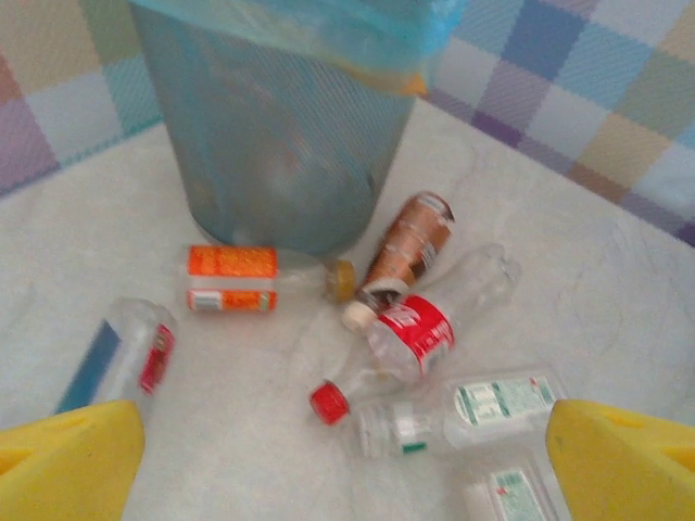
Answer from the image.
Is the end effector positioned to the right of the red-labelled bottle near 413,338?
no
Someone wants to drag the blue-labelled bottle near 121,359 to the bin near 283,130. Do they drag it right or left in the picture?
right
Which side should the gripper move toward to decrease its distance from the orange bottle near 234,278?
left
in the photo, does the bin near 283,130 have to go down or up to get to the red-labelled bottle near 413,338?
down
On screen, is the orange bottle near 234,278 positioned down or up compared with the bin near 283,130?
down
